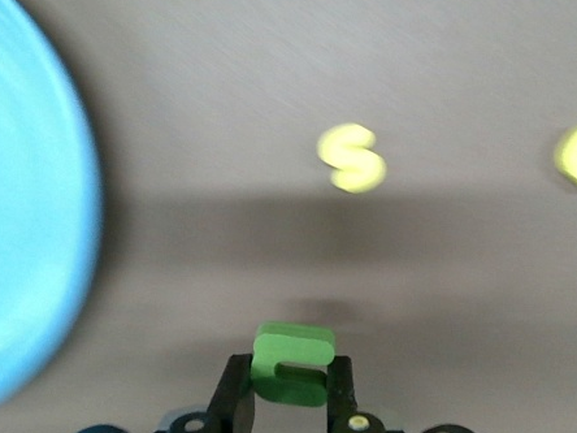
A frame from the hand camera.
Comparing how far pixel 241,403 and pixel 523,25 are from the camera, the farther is pixel 523,25.
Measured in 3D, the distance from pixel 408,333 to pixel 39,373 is 0.159 m.
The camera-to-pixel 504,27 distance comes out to 0.188 m.
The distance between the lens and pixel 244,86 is 0.198 m.
